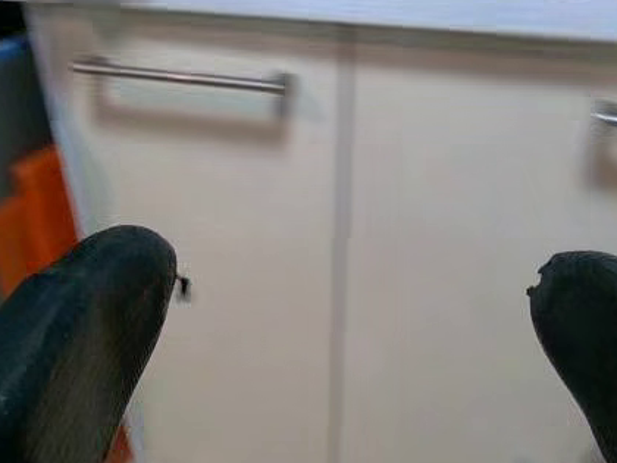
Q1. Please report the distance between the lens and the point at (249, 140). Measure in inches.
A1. Around 21.1 in.

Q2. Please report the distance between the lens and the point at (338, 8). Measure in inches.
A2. Around 17.2 in.

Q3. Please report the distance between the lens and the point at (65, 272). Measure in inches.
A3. Around 3.0 in.

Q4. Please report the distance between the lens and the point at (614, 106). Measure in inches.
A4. Around 16.4 in.

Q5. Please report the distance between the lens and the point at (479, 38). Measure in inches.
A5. Around 16.8 in.

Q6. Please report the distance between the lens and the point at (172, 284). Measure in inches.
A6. Around 4.2 in.

